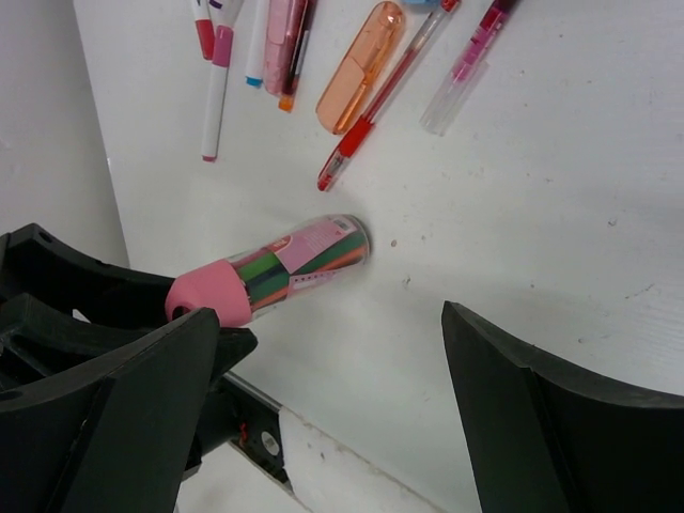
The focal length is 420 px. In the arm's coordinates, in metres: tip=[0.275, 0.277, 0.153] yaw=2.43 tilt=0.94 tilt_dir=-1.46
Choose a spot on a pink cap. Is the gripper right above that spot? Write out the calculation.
Pink cap: pixel (212, 285)
Going straight down, the gripper lands at: (496, 246)
Offset right in the picture ≈ -0.105 m
Offset up in the picture ≈ -0.019 m
Picture right, in the arm's axes = (cos(yaw), sin(yaw)) = (cos(2.43), sin(2.43)) = (-0.757, 0.653)
Picture up, in the arm's axes = (-sin(yaw), cos(yaw)) = (-0.653, -0.757)
Move = offset right · picture right + offset up · picture up = -0.105 · (-0.757, 0.653) + (-0.019) · (-0.653, -0.757) = (0.092, -0.054) m
New position = tip + move = (0.275, 0.277) + (0.092, -0.054) = (0.367, 0.223) m
Distance to move = √(0.092² + (-0.054)²) = 0.107 m
Lined up (within 0.02 m)? 0.107 ≥ 0.02, so no
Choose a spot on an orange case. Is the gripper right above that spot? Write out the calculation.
Orange case: pixel (343, 98)
Going straight down, the gripper lands at: (496, 246)
Offset right in the picture ≈ -0.099 m
Offset up in the picture ≈ 0.081 m
Picture right, in the arm's axes = (cos(yaw), sin(yaw)) = (cos(2.43), sin(2.43)) = (-0.757, 0.653)
Picture up, in the arm's axes = (-sin(yaw), cos(yaw)) = (-0.653, -0.757)
Move = offset right · picture right + offset up · picture up = -0.099 · (-0.757, 0.653) + 0.081 · (-0.653, -0.757) = (0.022, -0.126) m
New position = tip + move = (0.275, 0.277) + (0.022, -0.126) = (0.297, 0.151) m
Distance to move = √(0.022² + (-0.126)²) = 0.128 m
Lined up (within 0.02 m)? 0.128 ≥ 0.02, so no
